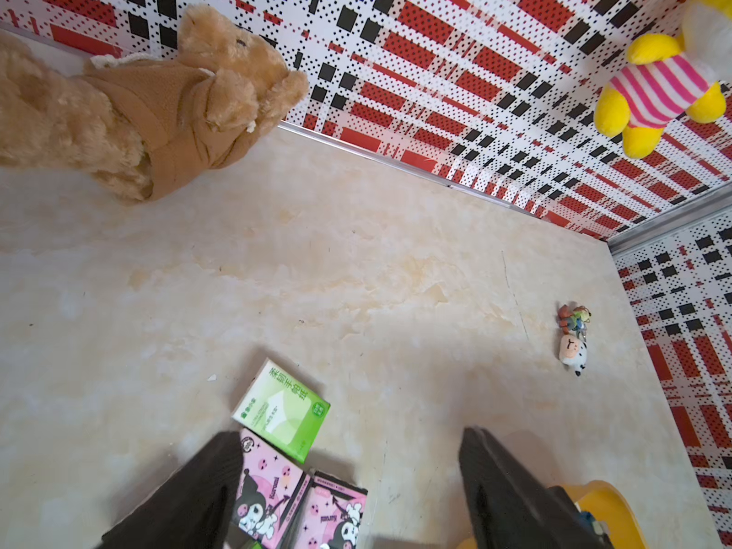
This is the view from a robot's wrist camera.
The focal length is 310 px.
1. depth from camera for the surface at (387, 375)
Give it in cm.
About 36.1 cm.
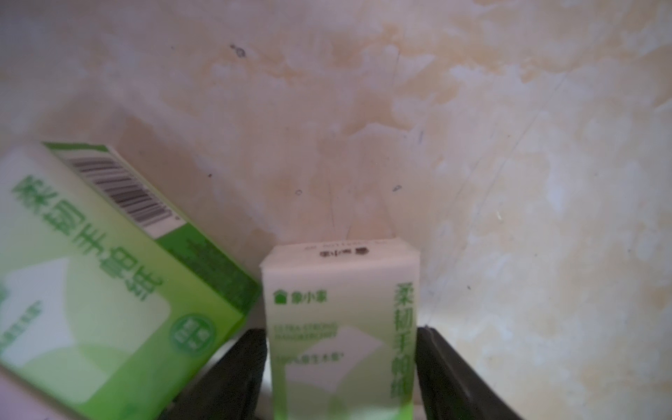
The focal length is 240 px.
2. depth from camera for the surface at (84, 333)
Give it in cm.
About 6.4 cm.
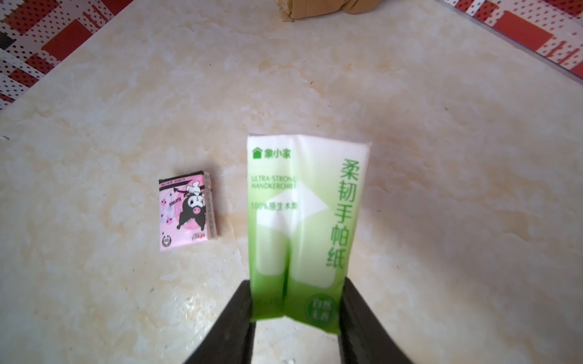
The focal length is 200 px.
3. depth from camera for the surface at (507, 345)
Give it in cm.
About 20.1 cm.
